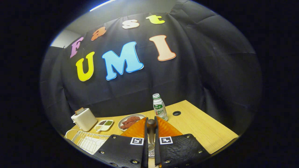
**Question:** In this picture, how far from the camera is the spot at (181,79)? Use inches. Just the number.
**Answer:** 23.9

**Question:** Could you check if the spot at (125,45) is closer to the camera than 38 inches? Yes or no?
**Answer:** yes

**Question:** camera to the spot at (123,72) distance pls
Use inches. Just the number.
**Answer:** 23.1

